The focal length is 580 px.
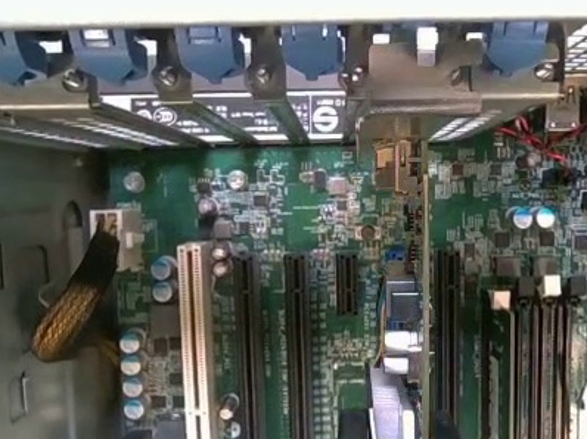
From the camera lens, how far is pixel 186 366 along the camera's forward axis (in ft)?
0.758

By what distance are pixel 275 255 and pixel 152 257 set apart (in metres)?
0.050

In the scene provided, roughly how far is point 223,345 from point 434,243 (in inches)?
3.81

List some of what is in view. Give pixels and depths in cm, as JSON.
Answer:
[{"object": "gpu", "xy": [401, 335], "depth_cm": 14.5}]

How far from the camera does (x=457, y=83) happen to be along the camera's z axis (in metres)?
0.125

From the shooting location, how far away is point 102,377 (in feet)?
0.784

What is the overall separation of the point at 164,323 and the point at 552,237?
16.2cm

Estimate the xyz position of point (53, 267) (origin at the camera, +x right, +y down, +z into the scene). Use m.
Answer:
(-0.084, 0.017, 0.213)

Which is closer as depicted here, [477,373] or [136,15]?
[136,15]

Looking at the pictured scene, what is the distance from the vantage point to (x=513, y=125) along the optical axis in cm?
21.3

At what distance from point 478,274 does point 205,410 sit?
123 mm

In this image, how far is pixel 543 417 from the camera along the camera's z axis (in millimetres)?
230

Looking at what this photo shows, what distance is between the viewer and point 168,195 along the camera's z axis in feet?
0.792

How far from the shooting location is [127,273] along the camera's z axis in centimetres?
24.4

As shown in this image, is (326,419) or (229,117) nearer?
(229,117)

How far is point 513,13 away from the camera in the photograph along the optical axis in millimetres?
83

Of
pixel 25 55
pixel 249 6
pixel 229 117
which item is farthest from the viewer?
pixel 229 117

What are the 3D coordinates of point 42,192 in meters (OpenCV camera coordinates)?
(-0.085, -0.009, 0.206)
